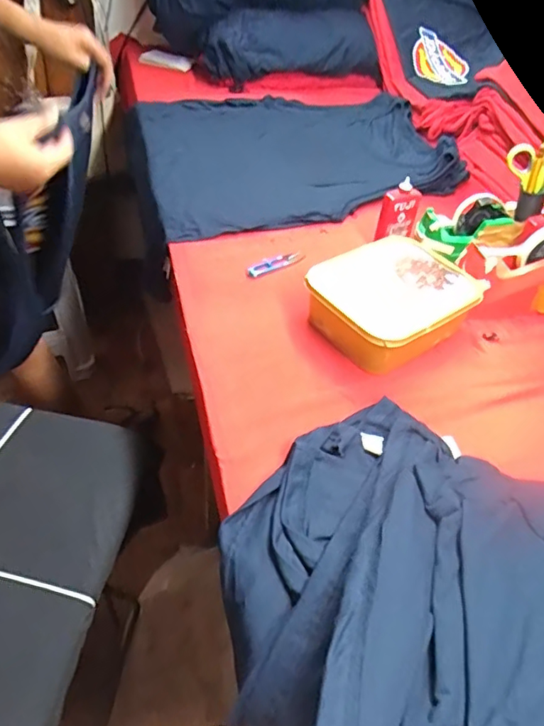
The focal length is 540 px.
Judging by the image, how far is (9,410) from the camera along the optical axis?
0.789 meters

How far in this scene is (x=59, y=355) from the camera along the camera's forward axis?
1610 millimetres

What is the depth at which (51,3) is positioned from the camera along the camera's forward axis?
136.0 centimetres

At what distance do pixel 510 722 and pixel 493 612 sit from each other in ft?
0.258

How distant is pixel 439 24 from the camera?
1443 mm

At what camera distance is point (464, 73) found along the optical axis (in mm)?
1375

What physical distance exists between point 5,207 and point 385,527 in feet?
2.993

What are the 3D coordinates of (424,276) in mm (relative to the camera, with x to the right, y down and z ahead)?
(200, -113, 701)

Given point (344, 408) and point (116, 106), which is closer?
point (344, 408)

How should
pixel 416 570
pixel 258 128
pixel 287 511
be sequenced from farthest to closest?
pixel 258 128 > pixel 287 511 > pixel 416 570

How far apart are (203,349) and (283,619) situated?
328mm

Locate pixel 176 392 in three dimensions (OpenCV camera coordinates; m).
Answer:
(-0.308, 0.095, 1.726)

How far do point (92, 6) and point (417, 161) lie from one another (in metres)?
1.005

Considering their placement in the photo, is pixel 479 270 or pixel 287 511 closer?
pixel 287 511

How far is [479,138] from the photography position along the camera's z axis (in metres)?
1.103

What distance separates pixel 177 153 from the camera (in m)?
1.042

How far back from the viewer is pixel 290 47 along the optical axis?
4.452 ft

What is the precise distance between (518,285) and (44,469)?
688mm

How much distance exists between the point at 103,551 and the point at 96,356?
1.273m

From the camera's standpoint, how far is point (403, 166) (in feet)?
3.422

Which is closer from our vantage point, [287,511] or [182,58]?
[287,511]

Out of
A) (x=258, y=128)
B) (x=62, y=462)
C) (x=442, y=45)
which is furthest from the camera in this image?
(x=442, y=45)

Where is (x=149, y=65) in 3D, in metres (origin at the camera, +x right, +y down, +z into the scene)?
(-0.337, -0.818, 1.474)
